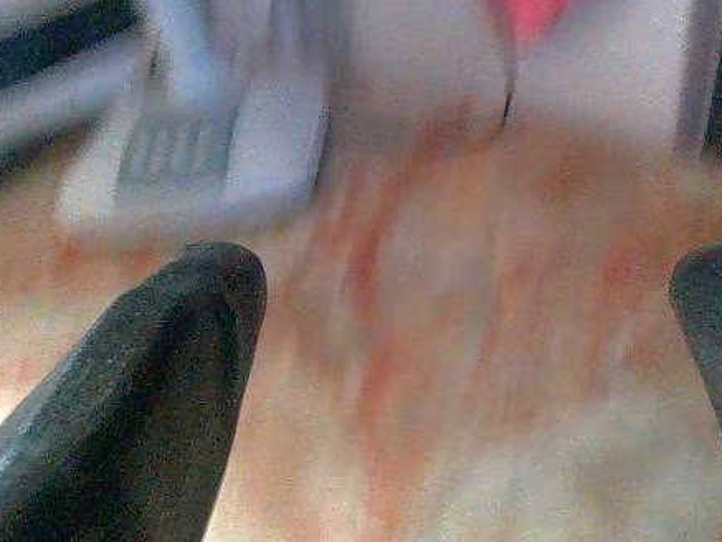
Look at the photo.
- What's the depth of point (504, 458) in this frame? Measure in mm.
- 355 mm.
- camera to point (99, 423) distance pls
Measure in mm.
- 64 mm.
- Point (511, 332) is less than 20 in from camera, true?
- Yes.
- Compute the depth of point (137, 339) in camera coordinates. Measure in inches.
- 2.9 in.
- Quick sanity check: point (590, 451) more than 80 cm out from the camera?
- No.
